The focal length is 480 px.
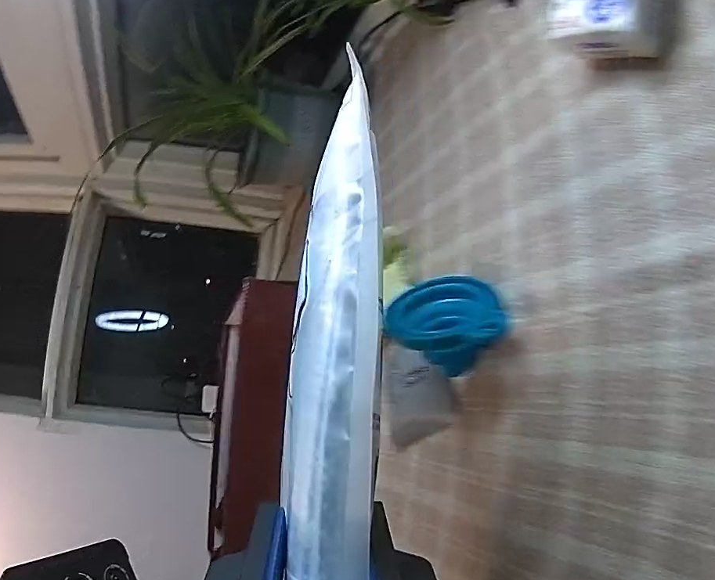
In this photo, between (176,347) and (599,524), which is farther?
(176,347)

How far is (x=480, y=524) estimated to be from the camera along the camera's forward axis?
220mm

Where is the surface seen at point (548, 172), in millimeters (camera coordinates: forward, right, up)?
(225, 95, 62)

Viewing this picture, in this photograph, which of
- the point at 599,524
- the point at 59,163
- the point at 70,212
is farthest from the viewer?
the point at 70,212

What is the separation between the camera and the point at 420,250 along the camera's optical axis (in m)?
0.35

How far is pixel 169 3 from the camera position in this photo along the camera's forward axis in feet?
1.50

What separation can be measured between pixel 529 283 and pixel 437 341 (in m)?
0.06

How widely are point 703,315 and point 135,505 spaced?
2.582ft

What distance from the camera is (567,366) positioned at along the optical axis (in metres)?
0.19

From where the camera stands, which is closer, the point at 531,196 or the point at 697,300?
the point at 697,300

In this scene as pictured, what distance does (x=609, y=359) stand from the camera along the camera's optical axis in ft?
0.56

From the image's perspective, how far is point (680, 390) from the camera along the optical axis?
13.6 cm

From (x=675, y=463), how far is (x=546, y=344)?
8.7 cm

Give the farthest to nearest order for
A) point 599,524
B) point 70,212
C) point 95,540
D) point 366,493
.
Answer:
point 70,212 → point 95,540 → point 599,524 → point 366,493

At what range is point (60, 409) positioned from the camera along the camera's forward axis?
673 millimetres

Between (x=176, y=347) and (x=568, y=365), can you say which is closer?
(x=568, y=365)

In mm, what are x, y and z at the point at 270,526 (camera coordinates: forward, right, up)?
(99, -20, -53)

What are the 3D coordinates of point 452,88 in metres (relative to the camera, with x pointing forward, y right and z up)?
(0.335, 0.071, 0.153)

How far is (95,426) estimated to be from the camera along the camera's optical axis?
67.1cm

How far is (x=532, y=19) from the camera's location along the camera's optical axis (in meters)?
0.24

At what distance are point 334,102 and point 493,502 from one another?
1.493ft

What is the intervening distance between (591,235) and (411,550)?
0.22m

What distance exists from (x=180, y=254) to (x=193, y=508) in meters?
0.46
